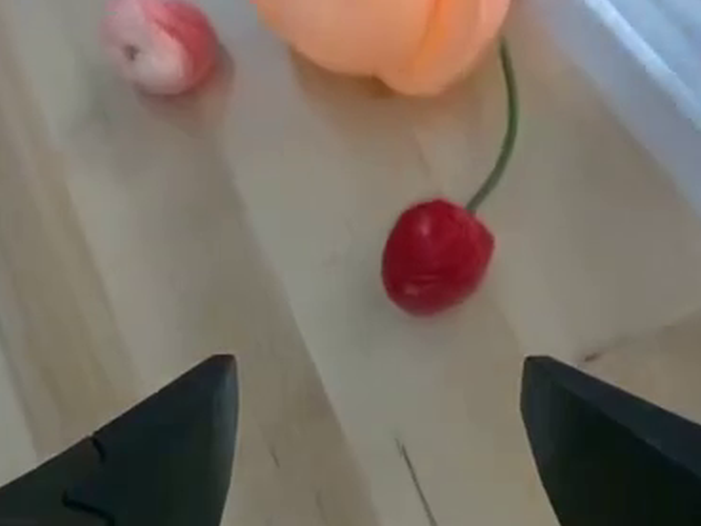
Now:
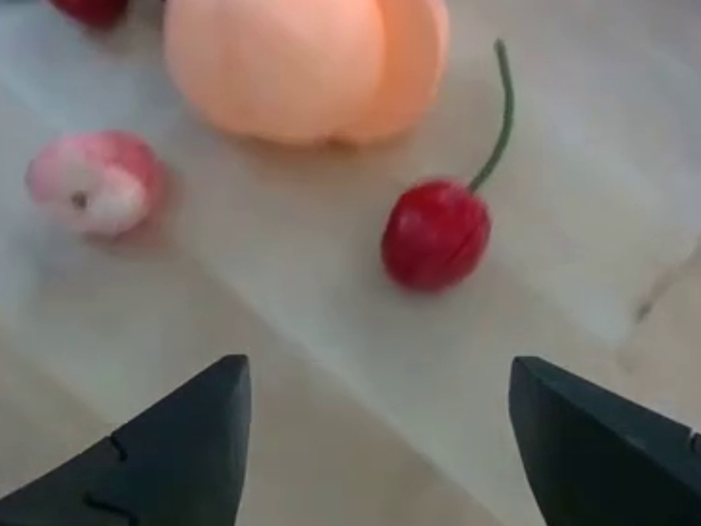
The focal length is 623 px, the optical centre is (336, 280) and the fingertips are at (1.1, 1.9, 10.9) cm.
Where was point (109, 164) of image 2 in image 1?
[162, 29]
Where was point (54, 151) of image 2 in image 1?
[123, 1]
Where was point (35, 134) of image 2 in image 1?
out of view
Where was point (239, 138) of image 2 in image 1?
[288, 44]
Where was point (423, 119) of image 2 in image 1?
[456, 88]
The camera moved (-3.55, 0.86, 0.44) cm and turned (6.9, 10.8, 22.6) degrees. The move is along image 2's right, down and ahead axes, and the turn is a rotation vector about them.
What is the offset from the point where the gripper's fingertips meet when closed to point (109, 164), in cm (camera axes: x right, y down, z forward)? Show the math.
Same point in image 1: (162, 29)
Lens distortion: small
Without the rotation = (162, 29) rotated by (-6.9, -10.8, -22.6) degrees = (-38, 206)
Disparity in x = -38 − 109 = -147 px
Pixels from centre = -38 − 336 = -374 px
Depth = (focal length × move right − pixels from centre × move ahead) / disparity = (623 × (-3.55) − (-374) × 0.44) / (-147) = (-2211.65 − (-164.56)) / (-147) = -2047.09 / (-147) = 13.9 cm
Right of the camera = (x − centre x) × depth / focal length = (109 − 336) × 13.9 / 623 = -5.1 cm
Down from the camera = (y − centre y) × depth / focal length = (164 − 280) × 13.9 / 623 = -2.6 cm
From the fingertips = (right, down, depth) − fingertips = (-5.1, -2.6, 13.9) − (1.1, 1.9, 10.9) = (-6.2, -4.5, 3.0) cm
Is that point where the fingertips would close? no
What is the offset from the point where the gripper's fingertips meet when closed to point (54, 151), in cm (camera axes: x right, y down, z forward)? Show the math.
Same point in image 1: (123, 1)
Lens distortion: small
Without the rotation = (123, 1) rotated by (-6.9, -10.8, -22.6) degrees = (-91, 193)
Disparity in x = -91 − 54 = -145 px
Pixels from centre = -91 − 336 = -427 px
Depth = (focal length × move right − pixels from centre × move ahead) / disparity = (623 × (-3.55) − (-427) × 0.44) / (-145) = (-2211.65 − (-187.88)) / (-145) = -2023.77 / (-145) = 14.0 cm
Right of the camera = (x − centre x) × depth / focal length = (54 − 336) × 14.0 / 623 = -6.3 cm
Down from the camera = (y − centre y) × depth / focal length = (151 − 280) × 14.0 / 623 = -2.9 cm
From the fingertips = (right, down, depth) − fingertips = (-6.3, -2.9, 14.0) − (1.1, 1.9, 10.9) = (-7.4, -4.8, 3.1) cm
Is that point where the fingertips would close? no
